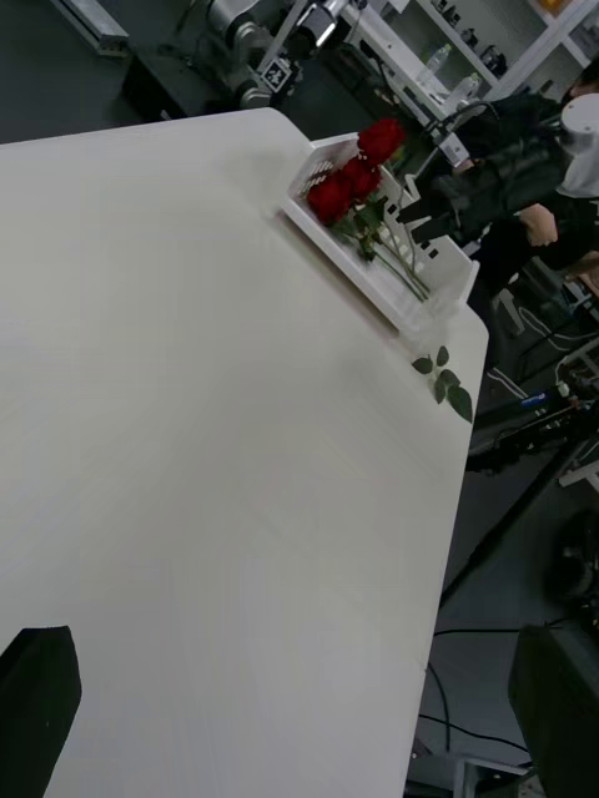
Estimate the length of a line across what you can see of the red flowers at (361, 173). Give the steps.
Real span ~ 7.0 cm
Endpoints: (347, 161), (376, 187)
Span in pixels = sqrt((376 - 347)**2 + (187 - 161)**2) = 39 px
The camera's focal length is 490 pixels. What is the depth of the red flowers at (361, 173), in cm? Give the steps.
Distance from the camera = focal length * real span / span in pixels = 490 * 7.0 / 39 = 87.9 cm
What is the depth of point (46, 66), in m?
1.980
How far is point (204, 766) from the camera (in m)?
0.346
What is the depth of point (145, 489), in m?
0.431
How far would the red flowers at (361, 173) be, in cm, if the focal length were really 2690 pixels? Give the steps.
Distance from the camera = focal length * real span / span in pixels = 2690 * 7.0 / 39 = 482.8 cm
